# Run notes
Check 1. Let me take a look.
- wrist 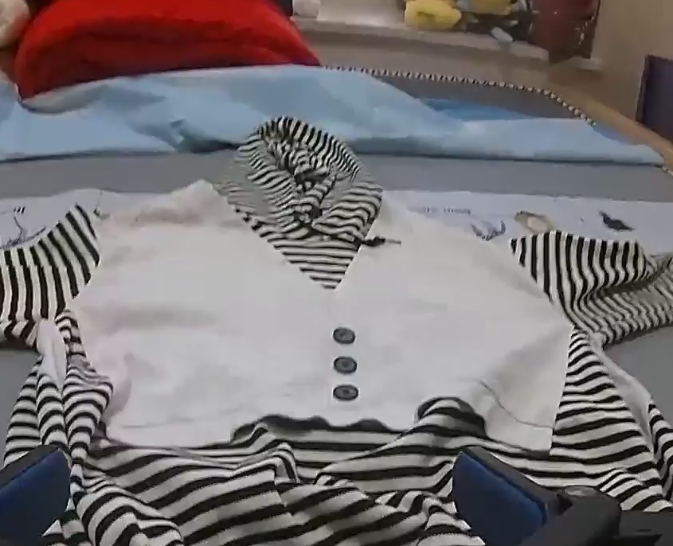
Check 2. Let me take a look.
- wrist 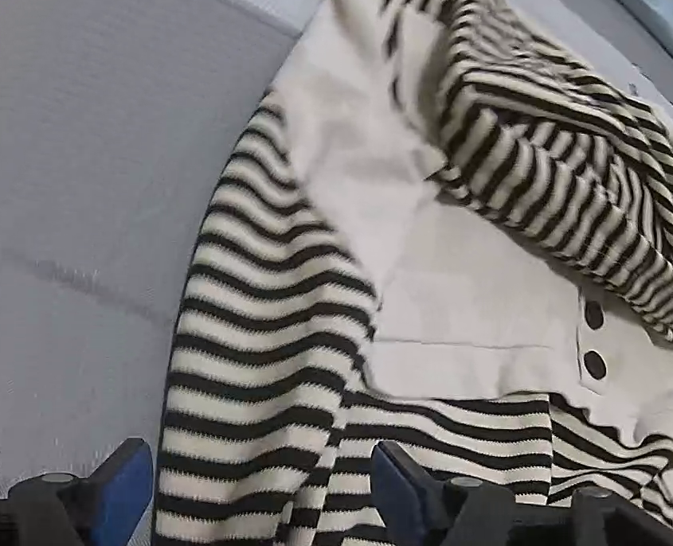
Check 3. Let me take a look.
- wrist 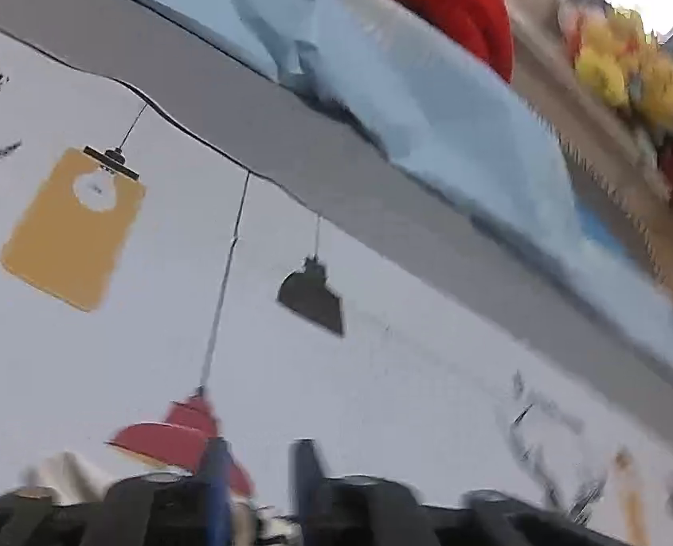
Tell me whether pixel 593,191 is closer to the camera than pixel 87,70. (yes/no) no
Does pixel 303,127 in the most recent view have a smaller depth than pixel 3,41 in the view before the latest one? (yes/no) no
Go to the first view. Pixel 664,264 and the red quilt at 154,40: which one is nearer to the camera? pixel 664,264
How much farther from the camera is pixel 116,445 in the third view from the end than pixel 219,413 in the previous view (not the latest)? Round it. 15 cm
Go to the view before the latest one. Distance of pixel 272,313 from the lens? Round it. 25 cm
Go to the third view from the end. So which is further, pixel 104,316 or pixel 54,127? pixel 54,127
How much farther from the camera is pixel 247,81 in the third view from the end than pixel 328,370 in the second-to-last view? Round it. 77 cm
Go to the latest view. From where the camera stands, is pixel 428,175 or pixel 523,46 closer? pixel 428,175
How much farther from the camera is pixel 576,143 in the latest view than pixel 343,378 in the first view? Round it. 83 cm
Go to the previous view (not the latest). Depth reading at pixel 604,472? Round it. 32 cm
